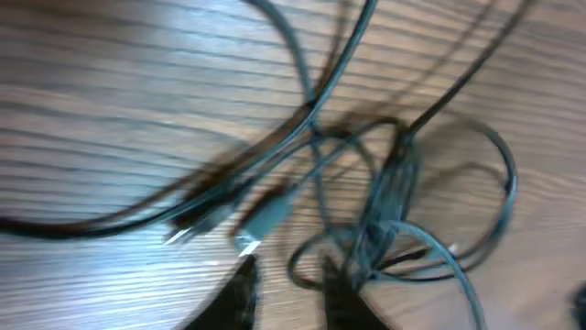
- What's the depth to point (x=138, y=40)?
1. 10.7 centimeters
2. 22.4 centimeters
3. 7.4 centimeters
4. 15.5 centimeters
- 1.
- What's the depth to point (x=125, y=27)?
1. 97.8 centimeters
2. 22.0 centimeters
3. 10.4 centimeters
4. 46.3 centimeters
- 3.
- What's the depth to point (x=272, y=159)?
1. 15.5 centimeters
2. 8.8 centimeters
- 1.
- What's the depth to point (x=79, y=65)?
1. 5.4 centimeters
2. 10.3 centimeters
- 2.
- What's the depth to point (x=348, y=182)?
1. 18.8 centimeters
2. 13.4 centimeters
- 1.
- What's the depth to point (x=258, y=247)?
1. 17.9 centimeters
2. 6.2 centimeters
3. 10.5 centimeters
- 1.
